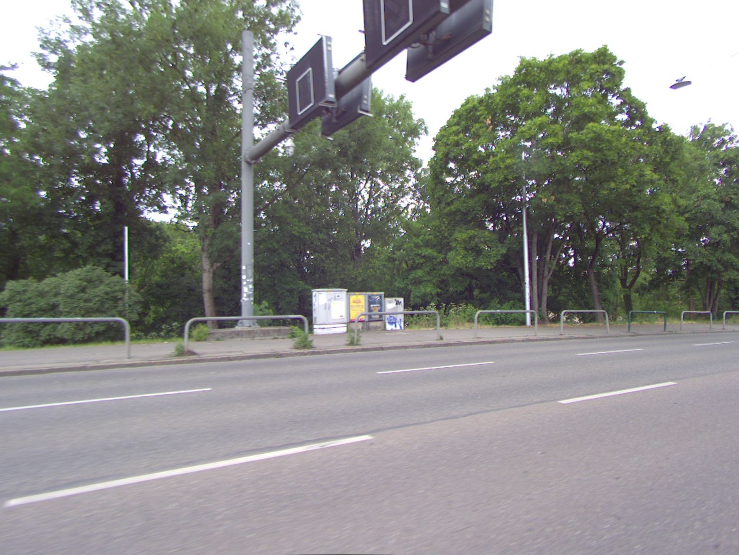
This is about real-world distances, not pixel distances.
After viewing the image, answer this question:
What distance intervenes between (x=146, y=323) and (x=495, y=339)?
69.4 feet

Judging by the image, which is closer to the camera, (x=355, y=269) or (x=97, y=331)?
(x=97, y=331)

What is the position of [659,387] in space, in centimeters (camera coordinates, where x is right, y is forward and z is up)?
(431, 701, -157)

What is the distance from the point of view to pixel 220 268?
2674cm

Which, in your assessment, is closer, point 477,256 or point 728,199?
point 477,256

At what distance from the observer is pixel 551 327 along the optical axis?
18322 millimetres

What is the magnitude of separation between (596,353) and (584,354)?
596 millimetres

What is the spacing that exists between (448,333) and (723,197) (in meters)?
26.9

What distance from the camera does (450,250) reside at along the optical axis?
22896 mm

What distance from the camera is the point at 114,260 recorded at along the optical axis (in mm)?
20834

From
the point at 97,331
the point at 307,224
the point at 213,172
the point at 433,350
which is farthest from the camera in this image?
the point at 307,224

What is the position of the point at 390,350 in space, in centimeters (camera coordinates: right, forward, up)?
(53, 1149, -176)

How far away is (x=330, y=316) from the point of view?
15253mm

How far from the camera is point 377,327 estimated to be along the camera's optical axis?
15.8m

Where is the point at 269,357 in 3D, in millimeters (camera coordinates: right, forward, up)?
(-2214, 9927, -1692)

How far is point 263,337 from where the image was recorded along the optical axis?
12.9 m

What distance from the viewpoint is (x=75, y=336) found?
39.8 ft

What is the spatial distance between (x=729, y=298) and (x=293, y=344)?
39824 mm

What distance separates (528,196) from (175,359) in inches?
630

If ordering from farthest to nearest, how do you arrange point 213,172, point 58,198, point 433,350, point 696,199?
point 696,199 > point 58,198 > point 213,172 > point 433,350

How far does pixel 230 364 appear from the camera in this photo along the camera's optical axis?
29.7ft

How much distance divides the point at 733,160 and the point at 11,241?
42.7 metres
